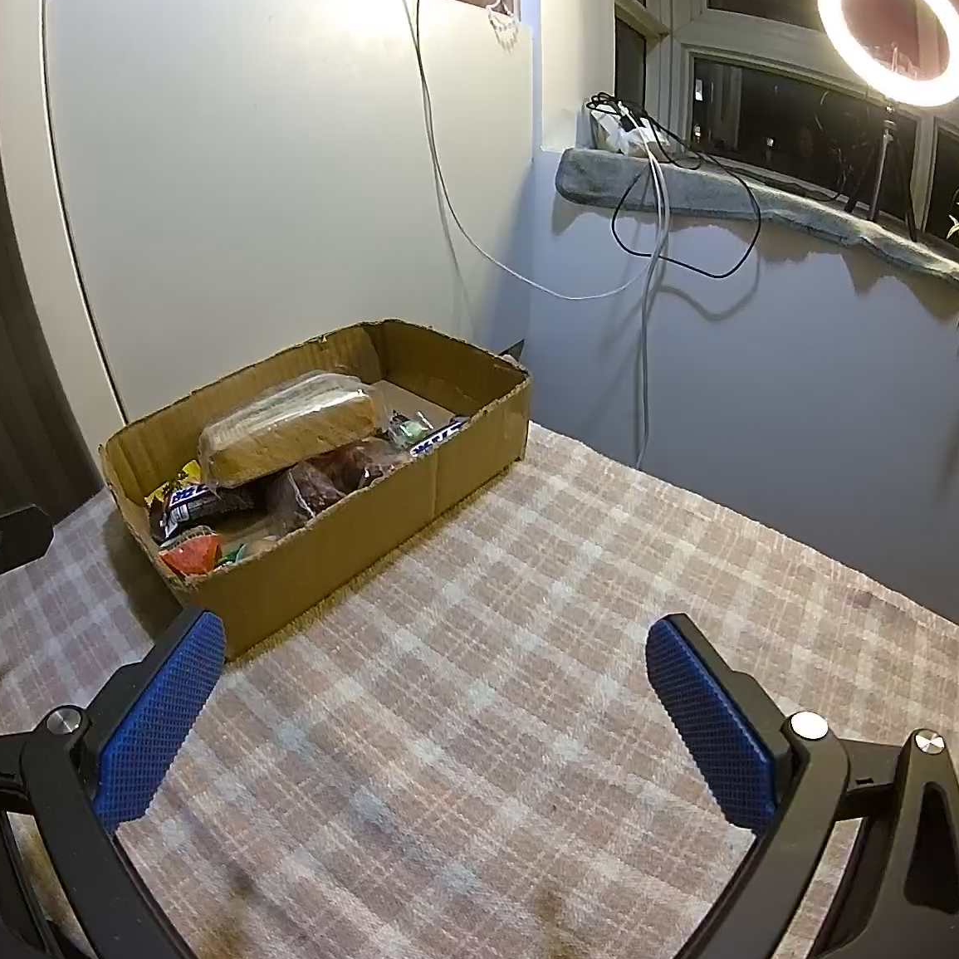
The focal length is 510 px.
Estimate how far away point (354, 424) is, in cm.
31.7
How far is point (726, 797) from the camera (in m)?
0.06
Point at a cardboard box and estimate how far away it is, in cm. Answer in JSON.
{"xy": [417, 365], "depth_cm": 42.6}
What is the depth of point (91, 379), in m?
0.32
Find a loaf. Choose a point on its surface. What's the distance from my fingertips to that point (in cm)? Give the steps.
Where the fingertips would meet: at (435, 609), depth ≈ 12.9 cm
Loaf: at (320, 410), depth ≈ 30.9 cm
Ahead = object depth − fingertip depth = 30.9 − 12.9 = 18.0 cm
Right of the fingertips ≈ -7.0 cm
Down from the fingertips ≈ -7.2 cm
Straight-line distance = √(ahead² + right² + down²) = √(18.0² + (-7.0)² + (-7.2)²) = 20.6 cm
